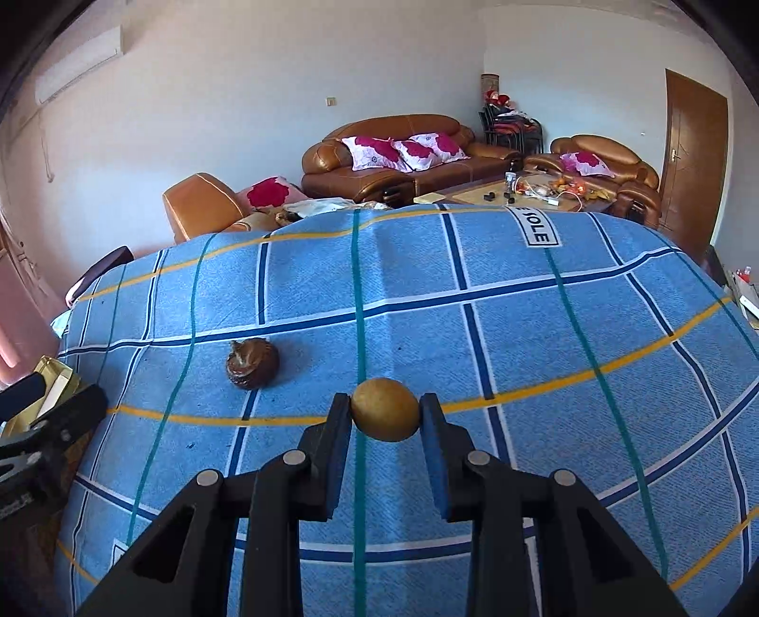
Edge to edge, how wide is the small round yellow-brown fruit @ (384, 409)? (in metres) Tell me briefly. I'd estimate 0.026 m.
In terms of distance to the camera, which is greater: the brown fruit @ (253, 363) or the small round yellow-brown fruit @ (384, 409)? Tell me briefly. The brown fruit, I'd say.
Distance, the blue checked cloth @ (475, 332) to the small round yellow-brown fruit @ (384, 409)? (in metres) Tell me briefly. Roughly 0.109 m.
